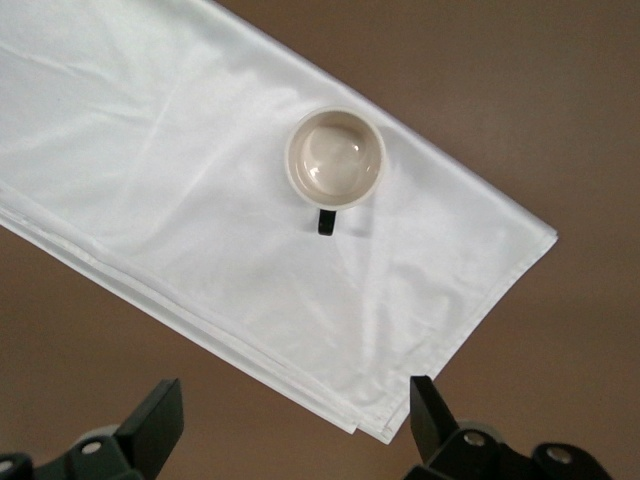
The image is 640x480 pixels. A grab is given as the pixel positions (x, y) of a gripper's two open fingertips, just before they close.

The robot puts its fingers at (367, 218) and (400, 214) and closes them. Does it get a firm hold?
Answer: No

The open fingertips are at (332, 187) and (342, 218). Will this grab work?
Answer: Yes

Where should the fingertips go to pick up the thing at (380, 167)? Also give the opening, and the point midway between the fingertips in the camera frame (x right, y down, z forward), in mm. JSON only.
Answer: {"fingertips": [[346, 129], [356, 103]], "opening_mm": 28, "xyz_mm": [30, -131, 403]}

